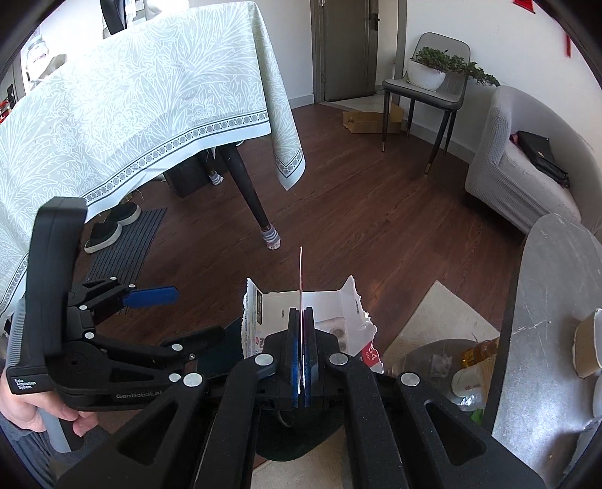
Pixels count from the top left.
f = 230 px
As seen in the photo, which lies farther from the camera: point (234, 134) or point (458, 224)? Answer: Point (458, 224).
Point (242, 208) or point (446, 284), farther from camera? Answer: Point (242, 208).
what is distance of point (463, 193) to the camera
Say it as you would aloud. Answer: Thirty-eight inches.
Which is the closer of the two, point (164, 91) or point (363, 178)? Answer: Point (164, 91).
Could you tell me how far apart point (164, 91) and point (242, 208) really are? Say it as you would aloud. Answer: Twenty-seven inches.
